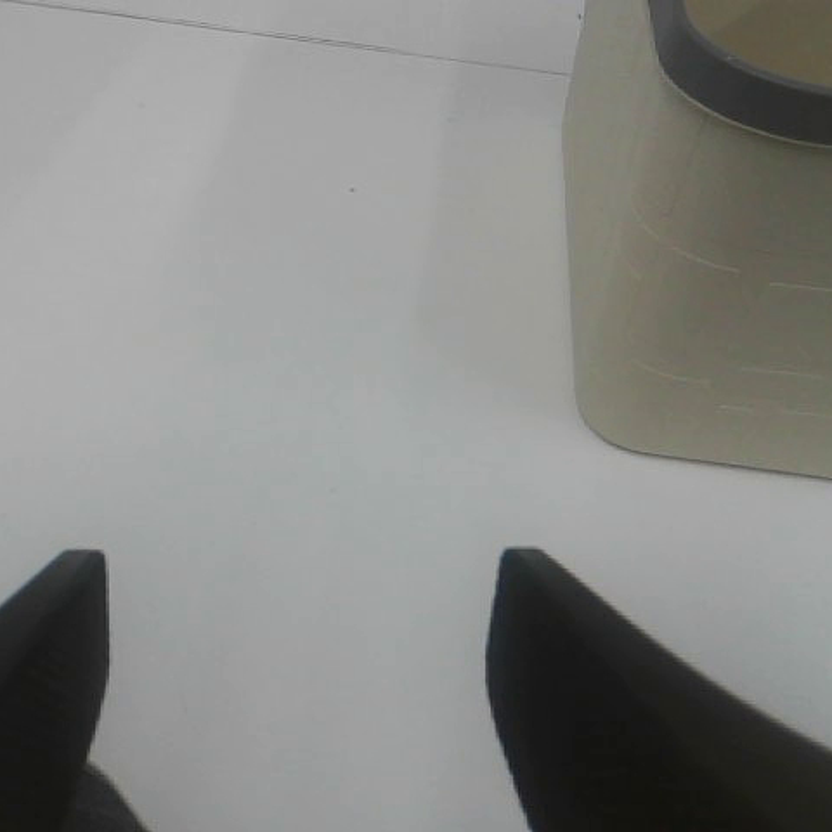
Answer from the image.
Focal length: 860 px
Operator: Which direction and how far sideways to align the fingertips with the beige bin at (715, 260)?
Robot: 16.5 centimeters to the right
